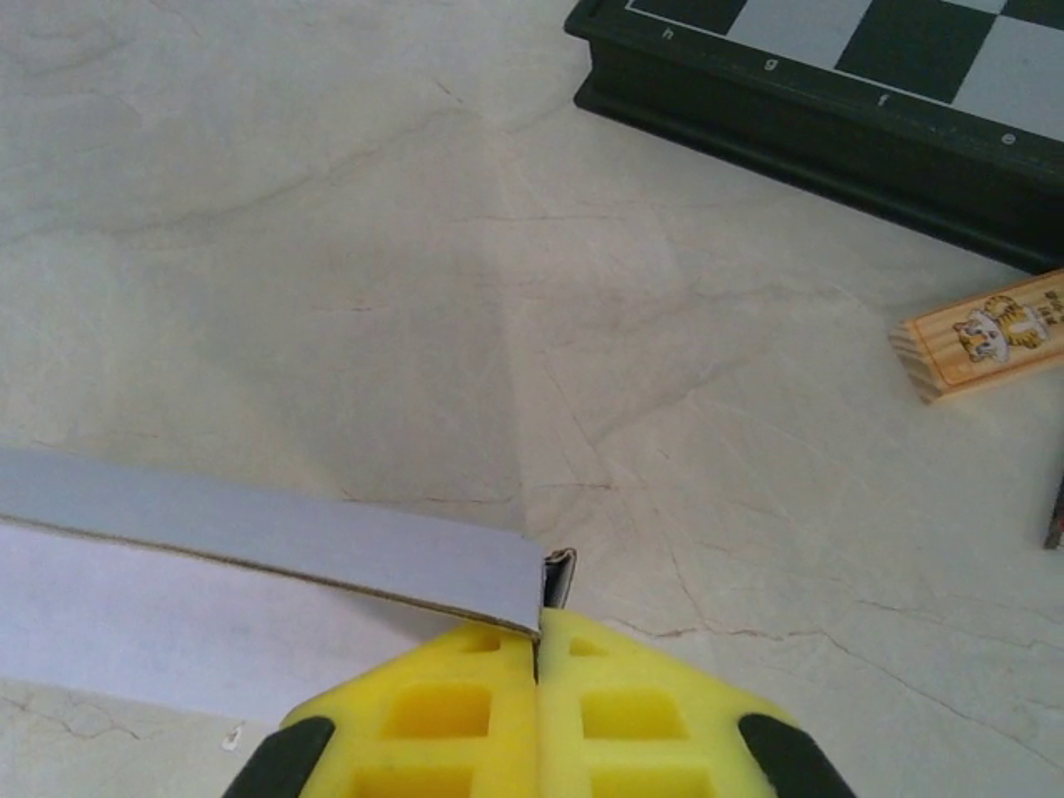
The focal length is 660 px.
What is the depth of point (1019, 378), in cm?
22.1
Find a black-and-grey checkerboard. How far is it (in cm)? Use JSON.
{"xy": [910, 108], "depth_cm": 21.4}
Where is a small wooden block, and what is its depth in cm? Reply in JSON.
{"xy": [995, 336], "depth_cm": 21.3}
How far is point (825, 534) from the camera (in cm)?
21.7
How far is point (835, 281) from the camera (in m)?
0.243
